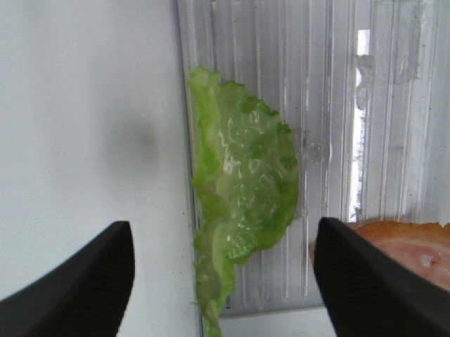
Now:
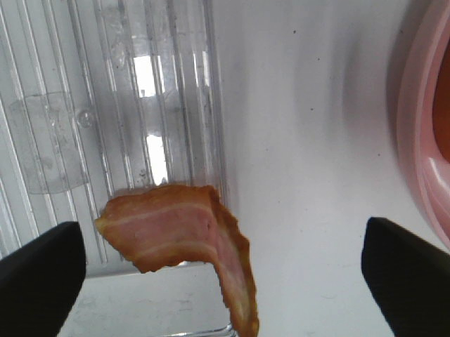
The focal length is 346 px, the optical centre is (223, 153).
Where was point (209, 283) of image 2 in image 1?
hidden
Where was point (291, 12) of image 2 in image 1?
out of view
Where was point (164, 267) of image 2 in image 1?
hidden
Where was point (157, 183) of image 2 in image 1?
[368, 218]
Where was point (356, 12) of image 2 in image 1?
out of view
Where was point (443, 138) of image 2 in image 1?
out of view
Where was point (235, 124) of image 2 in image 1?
[448, 164]
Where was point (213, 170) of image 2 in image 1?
[421, 208]
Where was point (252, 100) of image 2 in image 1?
out of view
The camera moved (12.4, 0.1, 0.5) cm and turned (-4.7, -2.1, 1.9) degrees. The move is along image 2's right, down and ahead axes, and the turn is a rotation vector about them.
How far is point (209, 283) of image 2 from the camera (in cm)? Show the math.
Match in image 1: hidden, so can't triangulate
Estimated depth: about 21.0 cm
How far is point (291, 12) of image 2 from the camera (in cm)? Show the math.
Match in image 1: out of view, so can't triangulate
Estimated depth: about 16.7 cm
